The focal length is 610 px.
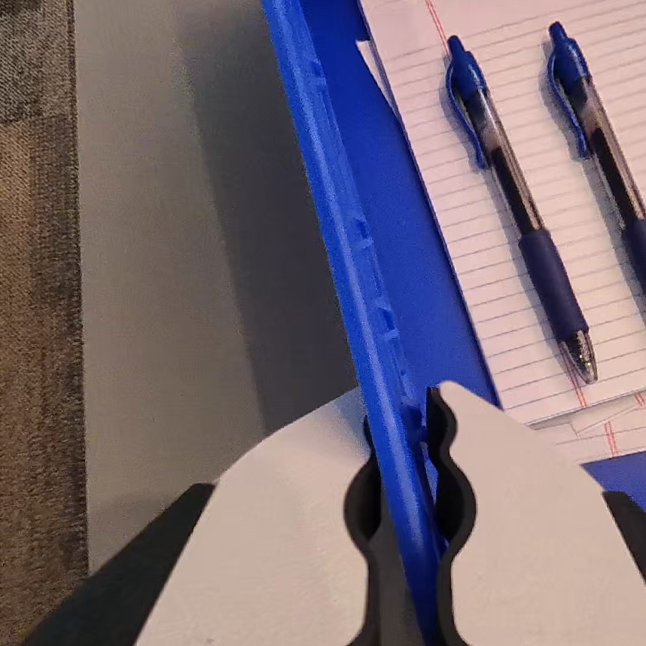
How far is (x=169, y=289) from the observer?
0.777 ft

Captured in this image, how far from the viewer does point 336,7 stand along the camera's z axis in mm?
274

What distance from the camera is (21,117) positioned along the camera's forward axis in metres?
1.316

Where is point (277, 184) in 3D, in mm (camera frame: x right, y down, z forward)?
(-14, -50, 249)

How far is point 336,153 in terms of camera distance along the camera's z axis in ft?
0.527

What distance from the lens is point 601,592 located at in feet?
0.225

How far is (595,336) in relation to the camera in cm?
19.7

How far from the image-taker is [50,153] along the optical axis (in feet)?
4.163

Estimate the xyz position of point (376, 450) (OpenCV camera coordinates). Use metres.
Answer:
(0.010, 0.023, 0.103)

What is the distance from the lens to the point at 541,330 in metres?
0.201

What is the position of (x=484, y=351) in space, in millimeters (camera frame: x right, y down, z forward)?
(56, 10, 202)

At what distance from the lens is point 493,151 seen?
22.5cm
